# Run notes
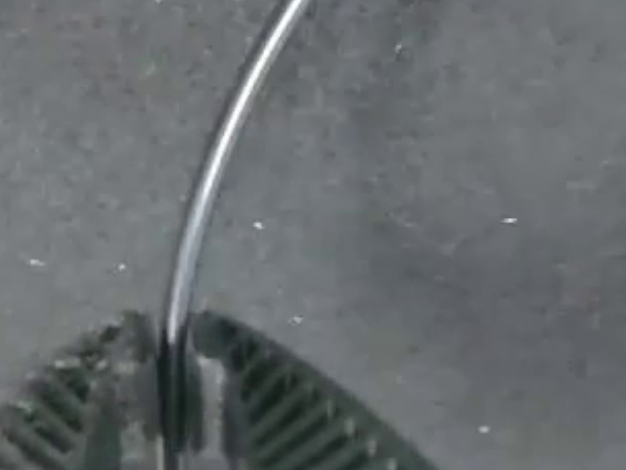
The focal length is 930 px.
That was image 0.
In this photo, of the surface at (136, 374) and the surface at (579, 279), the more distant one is the surface at (579, 279).
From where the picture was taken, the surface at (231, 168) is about 162mm away.
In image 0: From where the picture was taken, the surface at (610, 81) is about 160mm away.
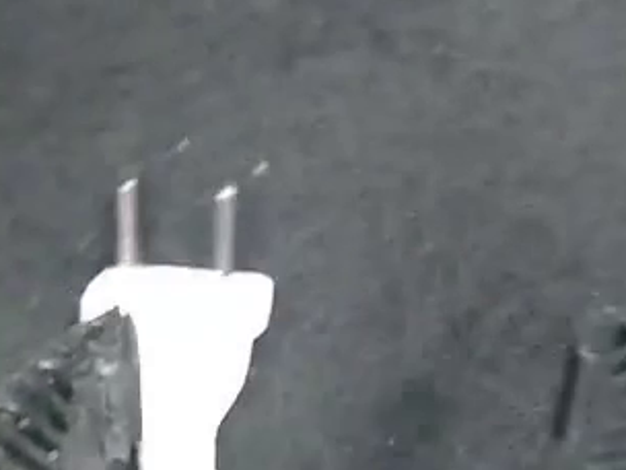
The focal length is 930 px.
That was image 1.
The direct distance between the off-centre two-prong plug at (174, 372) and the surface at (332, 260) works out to 29mm.
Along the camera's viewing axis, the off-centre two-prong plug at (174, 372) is 127mm out.
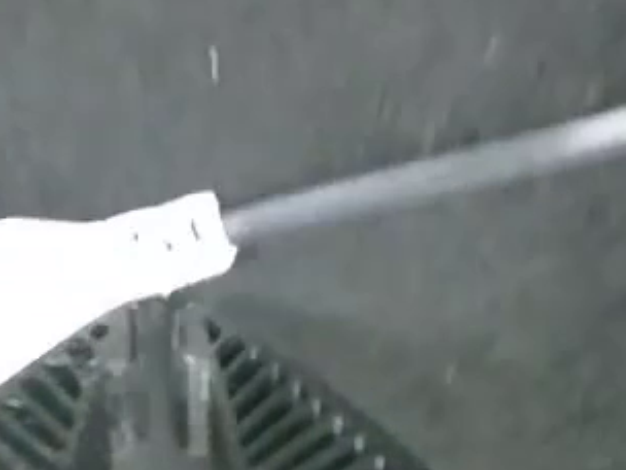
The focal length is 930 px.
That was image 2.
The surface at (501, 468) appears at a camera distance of 139mm.
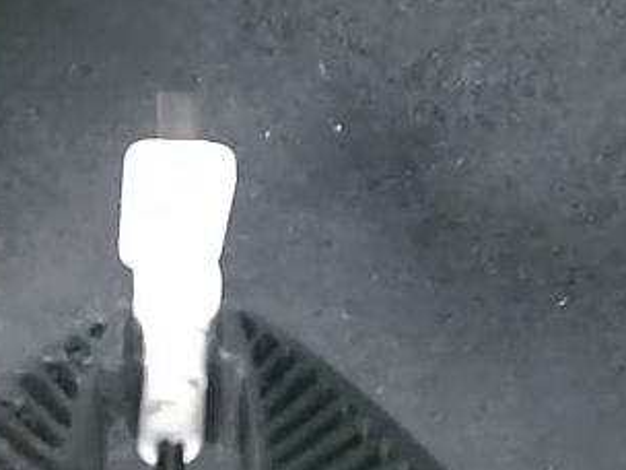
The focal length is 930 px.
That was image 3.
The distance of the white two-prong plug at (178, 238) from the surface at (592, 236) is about 98mm.
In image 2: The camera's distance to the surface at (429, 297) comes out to 124mm.
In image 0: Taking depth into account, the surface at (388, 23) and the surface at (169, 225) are 52mm apart.
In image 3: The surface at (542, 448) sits 215mm from the camera.
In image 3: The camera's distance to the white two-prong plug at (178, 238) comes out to 126mm.
